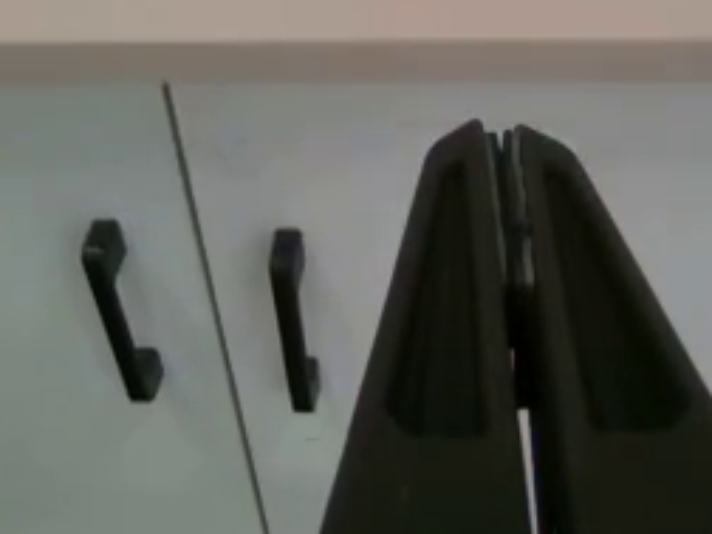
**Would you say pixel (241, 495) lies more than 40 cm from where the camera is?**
Yes.

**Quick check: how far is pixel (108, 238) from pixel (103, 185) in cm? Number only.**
2.4

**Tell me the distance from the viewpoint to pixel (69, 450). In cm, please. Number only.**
57.5

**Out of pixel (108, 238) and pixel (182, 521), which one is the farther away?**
pixel (182, 521)

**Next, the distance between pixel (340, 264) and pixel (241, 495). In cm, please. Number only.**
21.9

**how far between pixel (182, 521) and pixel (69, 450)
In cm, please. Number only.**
9.3

